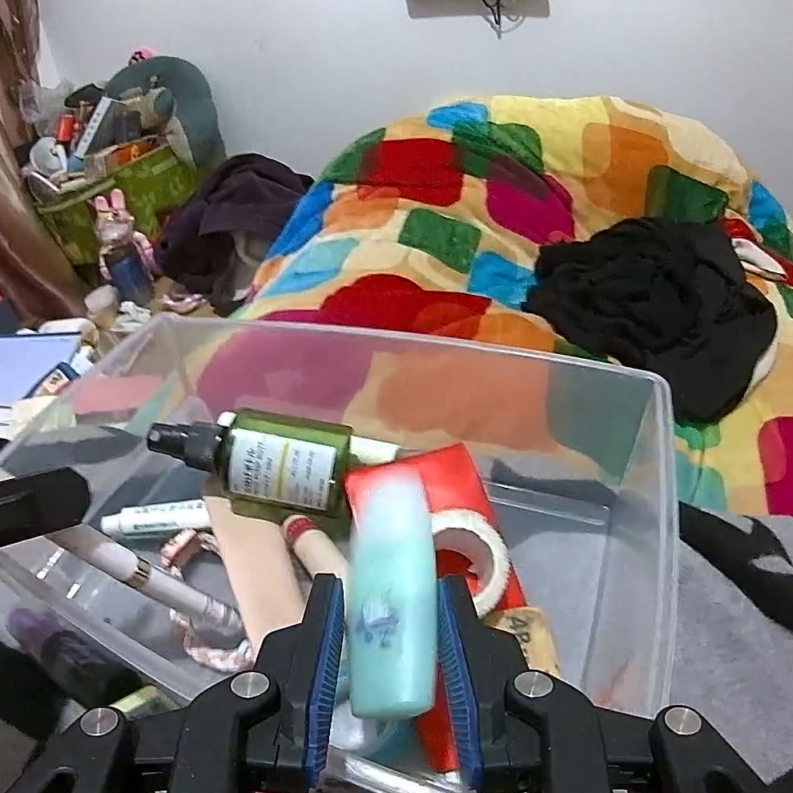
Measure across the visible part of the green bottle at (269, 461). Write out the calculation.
Physical size ≈ 3.7 cm
Opposite edges: (262, 503), (277, 415)
Size in pixels = √((277 − 262)² + (503 − 415)²) = 89 px
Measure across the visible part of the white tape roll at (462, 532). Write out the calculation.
Physical size ≈ 3.4 cm
Opposite edges: (446, 509), (502, 595)
Size in pixels = √((502 − 446)² + (595 − 509)²) = 103 px
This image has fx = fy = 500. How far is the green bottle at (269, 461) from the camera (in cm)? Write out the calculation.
Depth = focal length × physical size / size in pixels = 500 × 3.7 / 89 = 20.8 cm
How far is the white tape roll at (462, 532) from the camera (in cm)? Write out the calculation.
Depth = focal length × physical size / size in pixels = 500 × 3.4 / 103 = 16.5 cm
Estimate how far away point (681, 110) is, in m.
0.99
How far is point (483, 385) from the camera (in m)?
0.20
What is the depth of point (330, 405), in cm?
23.9
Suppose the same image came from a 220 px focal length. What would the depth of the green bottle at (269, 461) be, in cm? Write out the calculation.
Depth = focal length × physical size / size in pixels = 220 × 3.7 / 89 = 9.1 cm
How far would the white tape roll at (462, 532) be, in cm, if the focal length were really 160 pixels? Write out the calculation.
Depth = focal length × physical size / size in pixels = 160 × 3.4 / 103 = 5.3 cm
